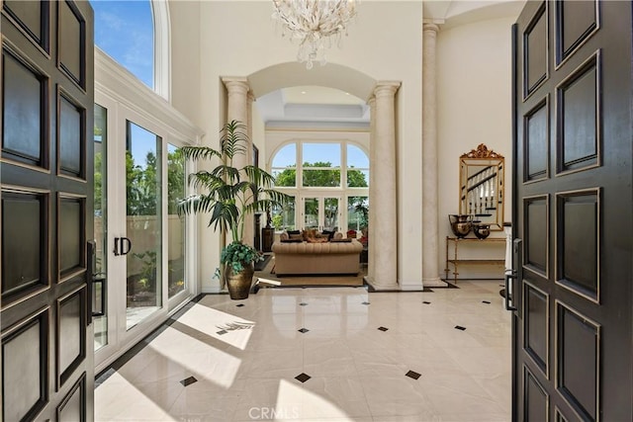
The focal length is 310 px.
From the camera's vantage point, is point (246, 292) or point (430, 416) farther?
point (246, 292)

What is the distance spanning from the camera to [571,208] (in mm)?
1122

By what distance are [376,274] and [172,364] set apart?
12.1ft

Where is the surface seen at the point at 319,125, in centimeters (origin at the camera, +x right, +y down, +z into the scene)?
(12, -310, 1118)

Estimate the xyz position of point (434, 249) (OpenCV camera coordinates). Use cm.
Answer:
(217, 71, 571)

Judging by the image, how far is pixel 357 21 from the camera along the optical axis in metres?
5.33

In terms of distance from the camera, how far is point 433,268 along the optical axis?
5746 mm

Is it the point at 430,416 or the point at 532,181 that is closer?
the point at 532,181

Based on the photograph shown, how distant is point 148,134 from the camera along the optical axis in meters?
3.65

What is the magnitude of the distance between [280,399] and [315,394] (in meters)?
0.26

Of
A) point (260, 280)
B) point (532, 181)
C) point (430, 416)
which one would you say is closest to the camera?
point (532, 181)

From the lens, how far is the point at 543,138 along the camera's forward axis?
1335 mm

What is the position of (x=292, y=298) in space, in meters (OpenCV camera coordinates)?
(-0.38, 1.39, 4.89)

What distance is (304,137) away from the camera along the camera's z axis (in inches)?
446

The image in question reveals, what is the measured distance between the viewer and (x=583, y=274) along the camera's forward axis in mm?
1048

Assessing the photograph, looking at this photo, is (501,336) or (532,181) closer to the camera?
(532,181)

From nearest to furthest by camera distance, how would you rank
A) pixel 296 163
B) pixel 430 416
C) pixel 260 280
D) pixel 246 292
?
pixel 430 416 → pixel 246 292 → pixel 260 280 → pixel 296 163

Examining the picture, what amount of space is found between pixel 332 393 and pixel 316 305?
2181 mm

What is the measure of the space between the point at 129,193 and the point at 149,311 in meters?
1.43

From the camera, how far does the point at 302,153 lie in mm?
11430

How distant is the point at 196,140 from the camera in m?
5.03

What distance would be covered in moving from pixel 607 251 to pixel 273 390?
89.8 inches

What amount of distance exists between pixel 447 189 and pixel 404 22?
315cm
